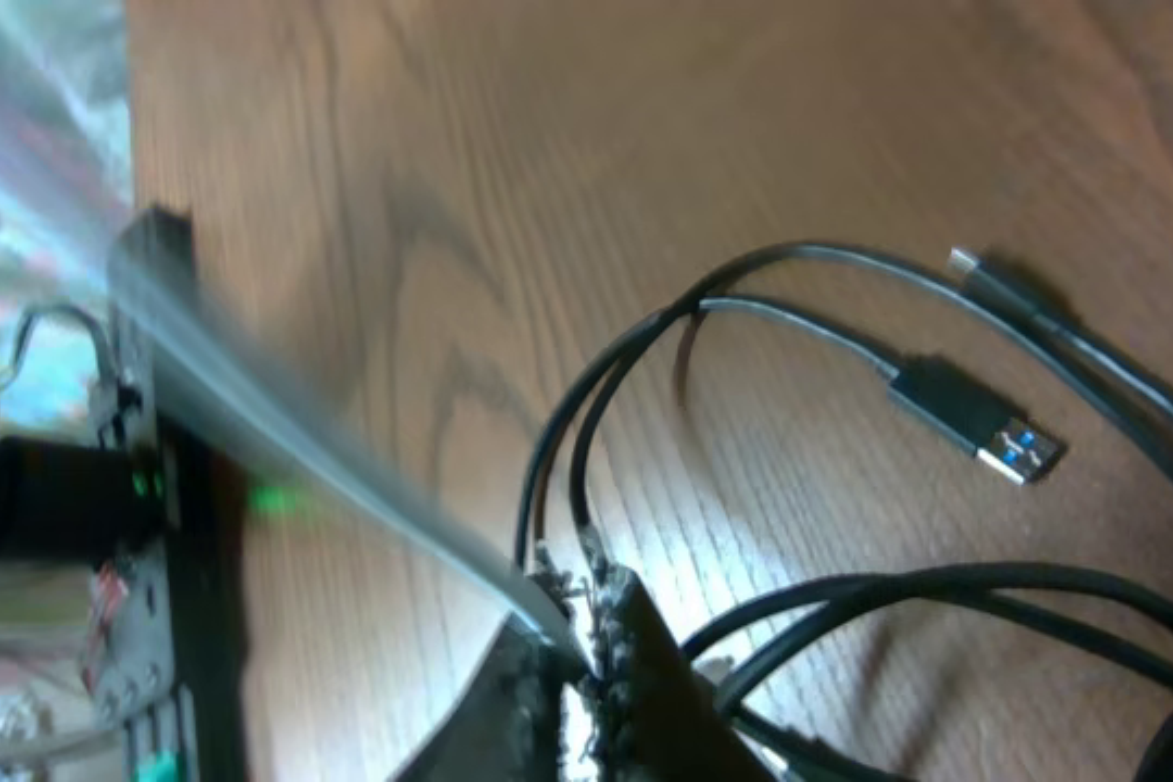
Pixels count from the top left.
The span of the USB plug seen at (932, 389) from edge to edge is 17 millimetres.
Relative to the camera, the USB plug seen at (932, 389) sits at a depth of 188 millimetres.
